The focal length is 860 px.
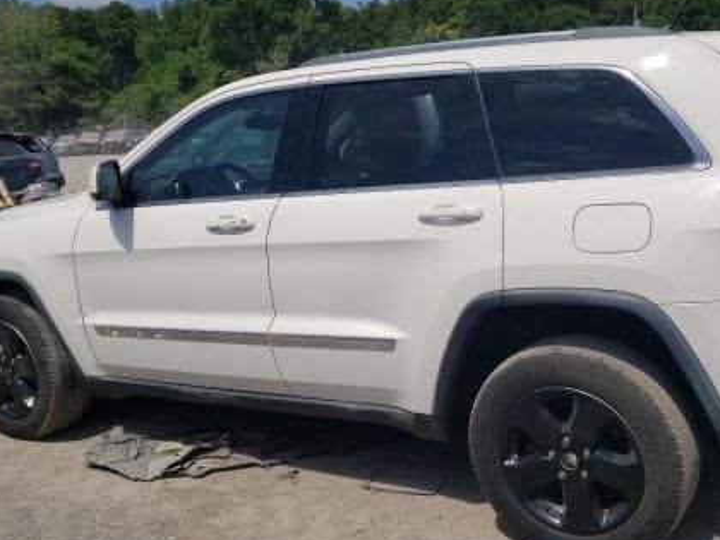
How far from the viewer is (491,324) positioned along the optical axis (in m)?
3.15

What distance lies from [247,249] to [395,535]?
131 cm

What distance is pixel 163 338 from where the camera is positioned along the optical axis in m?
3.99

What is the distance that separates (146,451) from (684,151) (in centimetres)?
305

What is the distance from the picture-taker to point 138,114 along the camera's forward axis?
55.5 metres

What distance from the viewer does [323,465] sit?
4.16 m

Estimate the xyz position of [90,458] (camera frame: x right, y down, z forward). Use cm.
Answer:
(-134, 94, 441)

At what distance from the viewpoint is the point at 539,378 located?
296 cm

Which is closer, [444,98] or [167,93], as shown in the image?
[444,98]

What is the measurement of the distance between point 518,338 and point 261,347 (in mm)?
1107

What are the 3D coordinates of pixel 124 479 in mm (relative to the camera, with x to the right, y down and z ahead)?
(-1128, 1005, 4221)

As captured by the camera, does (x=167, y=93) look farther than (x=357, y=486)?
Yes

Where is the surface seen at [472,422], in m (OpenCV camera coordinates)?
(0.42, 0.57, 3.17)

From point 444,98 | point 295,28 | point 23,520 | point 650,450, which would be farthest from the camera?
point 295,28

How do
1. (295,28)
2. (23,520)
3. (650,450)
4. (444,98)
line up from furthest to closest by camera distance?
(295,28)
(23,520)
(444,98)
(650,450)

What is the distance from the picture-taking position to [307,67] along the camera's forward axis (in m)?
3.76

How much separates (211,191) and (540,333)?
1656 mm

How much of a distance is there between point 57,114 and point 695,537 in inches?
2826

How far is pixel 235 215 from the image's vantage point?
12.0ft

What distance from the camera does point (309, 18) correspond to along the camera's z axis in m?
52.8

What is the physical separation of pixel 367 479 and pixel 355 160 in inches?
59.1

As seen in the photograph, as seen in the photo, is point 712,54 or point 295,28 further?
point 295,28

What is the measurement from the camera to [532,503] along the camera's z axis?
3.13m
